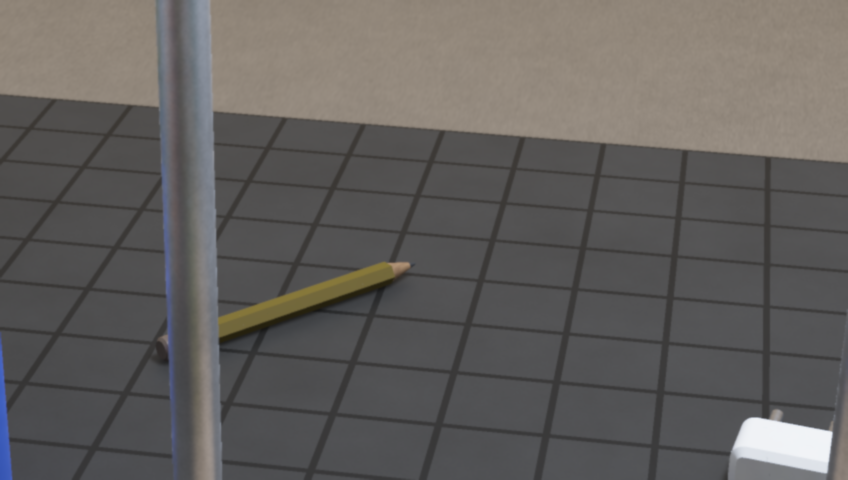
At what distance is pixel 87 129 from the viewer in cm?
87.4

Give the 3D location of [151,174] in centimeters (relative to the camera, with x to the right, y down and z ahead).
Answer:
(-11.3, -2.7, 83.2)

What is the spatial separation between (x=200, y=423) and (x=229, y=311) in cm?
19.5

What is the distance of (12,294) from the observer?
0.733 meters

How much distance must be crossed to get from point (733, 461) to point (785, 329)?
0.115 m

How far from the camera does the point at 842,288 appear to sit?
2.468 ft

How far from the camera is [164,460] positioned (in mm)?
634

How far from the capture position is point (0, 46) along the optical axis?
2714 mm

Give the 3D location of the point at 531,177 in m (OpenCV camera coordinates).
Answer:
(0.045, -0.026, 0.838)

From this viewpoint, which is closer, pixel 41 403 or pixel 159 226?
pixel 41 403

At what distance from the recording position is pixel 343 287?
73.0 centimetres

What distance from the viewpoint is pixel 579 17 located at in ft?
9.416

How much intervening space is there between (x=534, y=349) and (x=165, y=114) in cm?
24.3

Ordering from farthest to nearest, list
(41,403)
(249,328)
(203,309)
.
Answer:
(249,328), (41,403), (203,309)

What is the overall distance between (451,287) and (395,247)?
0.039 meters

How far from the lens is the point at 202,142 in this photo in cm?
49.8

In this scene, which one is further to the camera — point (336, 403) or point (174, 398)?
point (336, 403)

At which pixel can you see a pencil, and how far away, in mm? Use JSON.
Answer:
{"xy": [301, 302], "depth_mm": 719}
